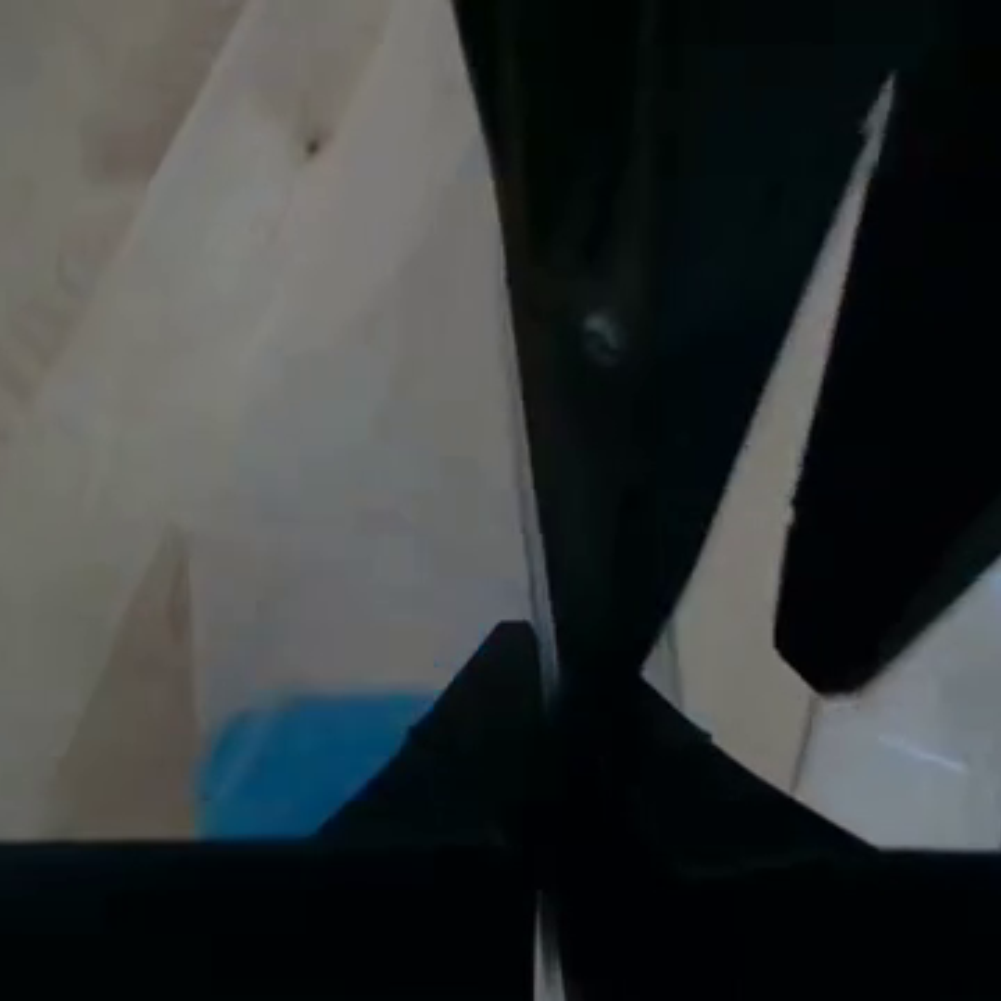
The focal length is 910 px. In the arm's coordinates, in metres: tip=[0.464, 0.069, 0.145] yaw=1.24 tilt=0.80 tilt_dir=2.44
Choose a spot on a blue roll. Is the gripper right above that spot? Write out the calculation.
Blue roll: at (301, 766)
Going straight down, the gripper lands at: (530, 661)
Offset right in the picture ≈ 0.003 m
Offset up in the picture ≈ 0.001 m
Picture right, in the arm's axes = (cos(yaw), sin(yaw)) = (cos(1.24), sin(1.24)) = (0.325, 0.946)
Picture up, in the arm's axes = (-sin(yaw), cos(yaw)) = (-0.946, 0.325)
Move = offset right · picture right + offset up · picture up = 0.003 · (0.325, 0.946) + 0.001 · (-0.946, 0.325) = (0.000, 0.003) m
Target = tip + move = (0.464, 0.069) + (0.000, 0.003) = (0.464, 0.072) m
Distance to move = √(0.000² + 0.003²) = 0.003 m
Lined up (within 0.02 m)? 0.003 < 0.02, so yes
